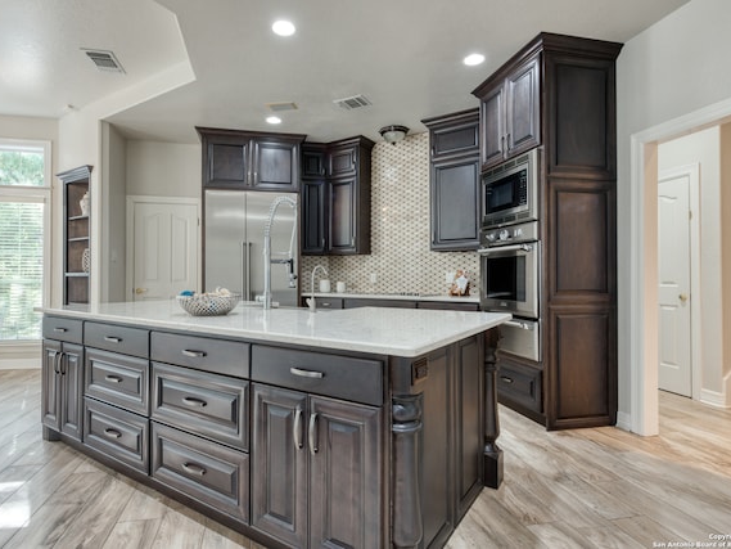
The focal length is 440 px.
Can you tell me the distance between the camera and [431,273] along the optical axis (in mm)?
5070

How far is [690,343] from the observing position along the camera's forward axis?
3.91 meters

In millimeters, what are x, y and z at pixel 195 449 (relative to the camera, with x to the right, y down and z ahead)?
(-728, 748, 1844)

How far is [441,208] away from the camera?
459 centimetres

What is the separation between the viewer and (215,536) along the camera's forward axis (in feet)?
5.74

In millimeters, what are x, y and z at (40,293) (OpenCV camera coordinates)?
(-4039, 239, 5284)

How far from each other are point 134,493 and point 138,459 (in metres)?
0.17

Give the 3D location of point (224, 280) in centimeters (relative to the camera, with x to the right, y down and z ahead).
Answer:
(-162, 7, 492)

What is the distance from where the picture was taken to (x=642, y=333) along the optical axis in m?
2.96

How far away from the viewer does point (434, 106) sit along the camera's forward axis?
4274mm

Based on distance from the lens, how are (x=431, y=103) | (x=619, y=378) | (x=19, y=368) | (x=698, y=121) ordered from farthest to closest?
(x=19, y=368) > (x=431, y=103) > (x=619, y=378) > (x=698, y=121)

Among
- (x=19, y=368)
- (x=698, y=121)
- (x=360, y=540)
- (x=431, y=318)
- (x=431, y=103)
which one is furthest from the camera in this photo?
(x=19, y=368)

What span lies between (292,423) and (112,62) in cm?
395

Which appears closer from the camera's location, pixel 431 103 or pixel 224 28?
pixel 224 28

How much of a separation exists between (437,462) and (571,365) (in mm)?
1879

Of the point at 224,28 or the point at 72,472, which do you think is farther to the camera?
the point at 224,28

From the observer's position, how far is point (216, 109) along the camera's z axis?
436 cm

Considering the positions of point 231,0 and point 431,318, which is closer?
point 431,318

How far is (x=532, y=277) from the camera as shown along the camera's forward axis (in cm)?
314

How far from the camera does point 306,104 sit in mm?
4202

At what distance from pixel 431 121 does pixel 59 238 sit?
4.68 metres

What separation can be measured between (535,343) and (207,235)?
143 inches

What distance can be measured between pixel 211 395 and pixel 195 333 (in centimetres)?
27
